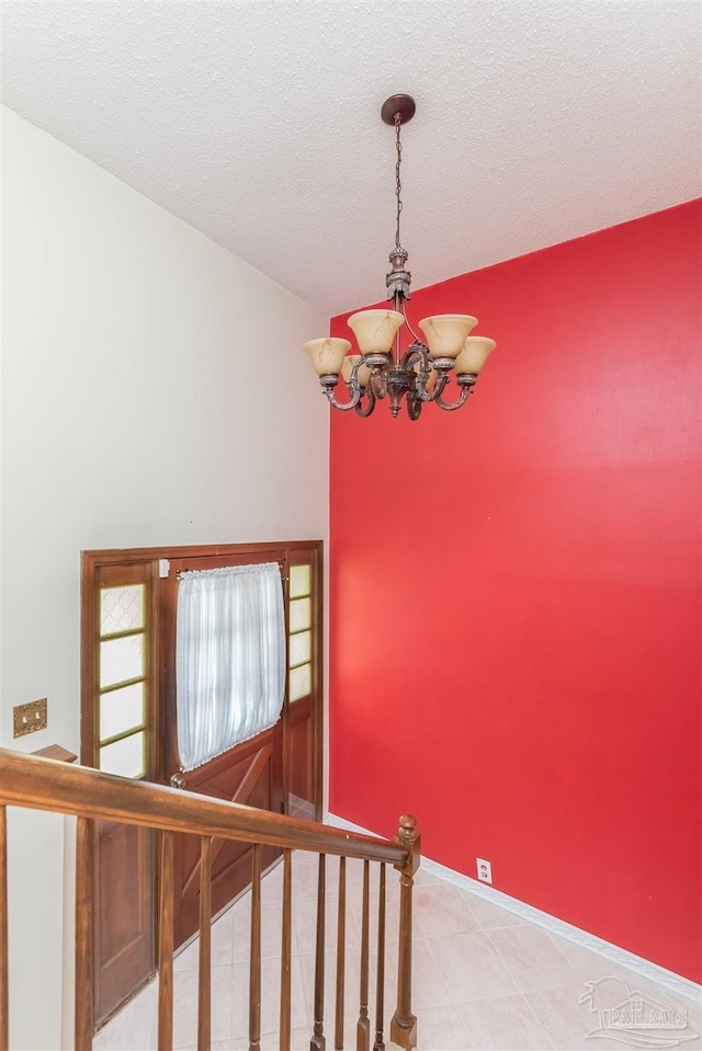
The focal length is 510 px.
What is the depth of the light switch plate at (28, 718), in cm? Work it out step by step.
Endpoints: (46, 699), (14, 739)
True size: about 18.9 cm
Size in the image = sqrt((46 - 14)^2 + (739 - 699)^2) = 51 px
Distance from the camera = focal length * true size / size in the image = 510 * 18.9 / 51 = 189.0 cm
